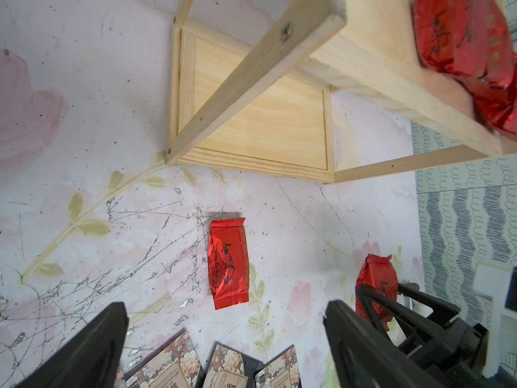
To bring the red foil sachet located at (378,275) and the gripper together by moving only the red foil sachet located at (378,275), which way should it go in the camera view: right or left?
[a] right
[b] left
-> b
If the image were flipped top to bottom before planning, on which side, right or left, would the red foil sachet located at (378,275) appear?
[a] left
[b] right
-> b
